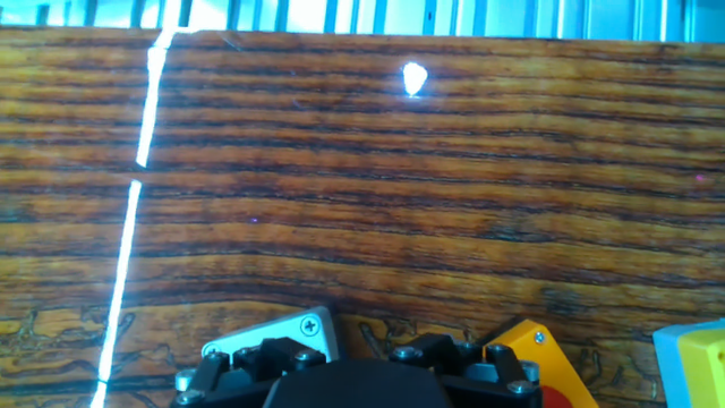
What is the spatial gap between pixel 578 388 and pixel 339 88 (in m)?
0.269

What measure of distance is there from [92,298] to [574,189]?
1.246 feet

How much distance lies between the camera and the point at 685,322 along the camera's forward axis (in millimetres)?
374

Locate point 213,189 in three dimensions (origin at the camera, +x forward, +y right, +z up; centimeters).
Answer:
(40.3, -12.0, 0.8)

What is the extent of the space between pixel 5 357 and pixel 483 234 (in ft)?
1.249

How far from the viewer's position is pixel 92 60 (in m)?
0.420

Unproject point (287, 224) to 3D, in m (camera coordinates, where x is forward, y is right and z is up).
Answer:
(0.397, -0.061, -0.020)

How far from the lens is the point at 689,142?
1.280ft

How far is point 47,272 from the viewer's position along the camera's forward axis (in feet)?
1.319

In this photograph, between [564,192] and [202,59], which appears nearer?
[564,192]

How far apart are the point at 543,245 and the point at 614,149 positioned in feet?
0.303

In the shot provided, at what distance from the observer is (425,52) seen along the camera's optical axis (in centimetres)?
40.8

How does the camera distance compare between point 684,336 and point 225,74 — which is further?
point 225,74

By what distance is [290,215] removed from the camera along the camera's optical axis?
0.398 m

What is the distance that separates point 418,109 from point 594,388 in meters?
0.243

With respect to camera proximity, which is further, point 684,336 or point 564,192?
point 564,192

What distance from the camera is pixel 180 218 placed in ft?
1.318

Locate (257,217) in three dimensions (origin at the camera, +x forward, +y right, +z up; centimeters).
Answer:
(39.9, -8.5, -1.4)

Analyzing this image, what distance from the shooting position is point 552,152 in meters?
0.394

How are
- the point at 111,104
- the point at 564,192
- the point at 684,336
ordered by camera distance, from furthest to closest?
1. the point at 111,104
2. the point at 564,192
3. the point at 684,336

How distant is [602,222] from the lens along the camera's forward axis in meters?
0.386

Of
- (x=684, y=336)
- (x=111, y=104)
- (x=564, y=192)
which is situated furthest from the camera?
(x=111, y=104)

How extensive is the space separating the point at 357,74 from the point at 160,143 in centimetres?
16.7
